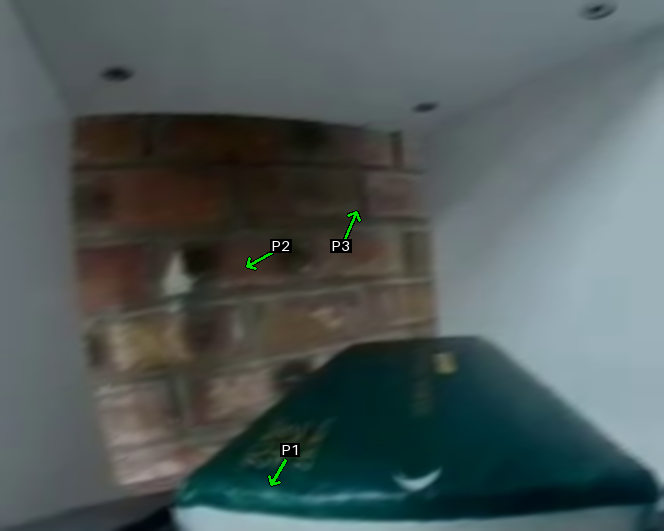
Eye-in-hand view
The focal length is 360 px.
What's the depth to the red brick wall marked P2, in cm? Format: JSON {"value_cm": 32.1}
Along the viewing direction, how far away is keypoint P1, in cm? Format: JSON {"value_cm": 7.9}
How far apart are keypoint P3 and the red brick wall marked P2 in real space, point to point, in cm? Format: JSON {"value_cm": 12.2}
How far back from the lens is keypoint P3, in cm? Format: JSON {"value_cm": 36.5}
